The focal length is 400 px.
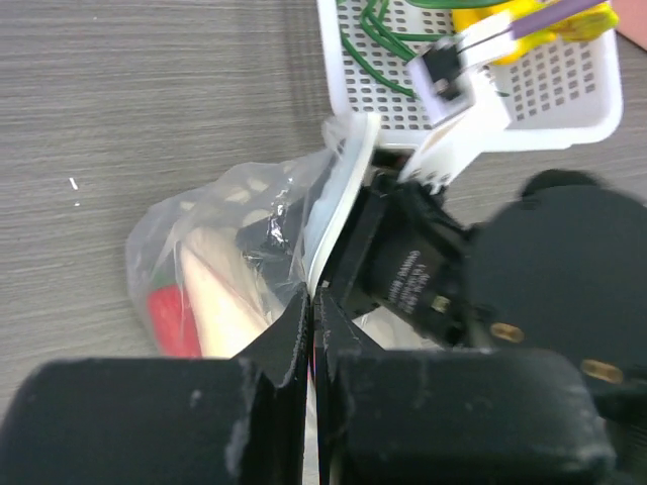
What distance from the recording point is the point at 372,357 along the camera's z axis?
35 millimetres

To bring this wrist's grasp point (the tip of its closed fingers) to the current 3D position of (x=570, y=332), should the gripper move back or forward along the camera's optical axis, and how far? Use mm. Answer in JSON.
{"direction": "back", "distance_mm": 51}

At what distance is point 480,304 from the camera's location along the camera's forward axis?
0.111 m

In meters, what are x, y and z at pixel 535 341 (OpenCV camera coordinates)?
(0.054, 0.025, 0.101)

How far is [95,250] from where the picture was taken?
323mm

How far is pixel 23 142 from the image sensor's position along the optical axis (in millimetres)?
316

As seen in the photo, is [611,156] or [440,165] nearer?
[440,165]

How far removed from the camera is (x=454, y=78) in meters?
0.174

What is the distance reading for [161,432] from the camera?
30 millimetres

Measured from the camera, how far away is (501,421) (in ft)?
0.101

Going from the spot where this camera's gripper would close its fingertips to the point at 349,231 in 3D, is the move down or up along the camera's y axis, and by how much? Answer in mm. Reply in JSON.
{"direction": "up", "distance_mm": 24}

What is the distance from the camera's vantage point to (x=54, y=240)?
316mm

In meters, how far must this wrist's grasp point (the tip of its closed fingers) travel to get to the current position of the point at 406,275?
0.052

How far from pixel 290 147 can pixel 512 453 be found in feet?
1.185

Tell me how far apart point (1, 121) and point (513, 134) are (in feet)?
1.330

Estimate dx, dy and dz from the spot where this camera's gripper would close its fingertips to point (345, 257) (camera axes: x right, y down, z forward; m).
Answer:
(0.013, -0.012, 0.036)

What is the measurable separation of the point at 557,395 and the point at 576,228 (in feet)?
0.285

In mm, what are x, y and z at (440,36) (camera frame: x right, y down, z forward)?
(119, -214, 406)

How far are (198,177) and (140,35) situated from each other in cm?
13.5

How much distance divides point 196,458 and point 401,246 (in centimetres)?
16.1

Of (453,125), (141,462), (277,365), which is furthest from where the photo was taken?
(453,125)

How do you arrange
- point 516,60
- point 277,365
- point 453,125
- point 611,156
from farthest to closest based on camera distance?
1. point 611,156
2. point 516,60
3. point 453,125
4. point 277,365

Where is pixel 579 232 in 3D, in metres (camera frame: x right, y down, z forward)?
(0.067, -0.003, 0.102)

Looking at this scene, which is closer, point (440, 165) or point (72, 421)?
point (72, 421)

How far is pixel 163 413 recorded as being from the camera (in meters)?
0.031

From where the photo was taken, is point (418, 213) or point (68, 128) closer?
point (418, 213)

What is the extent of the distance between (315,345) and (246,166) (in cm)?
29.2
